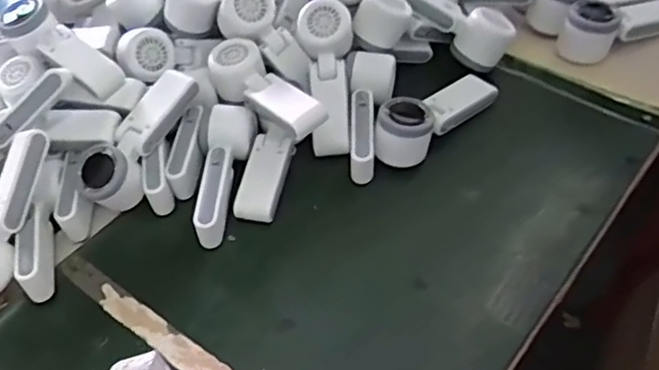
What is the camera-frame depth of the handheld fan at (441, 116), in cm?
68.1
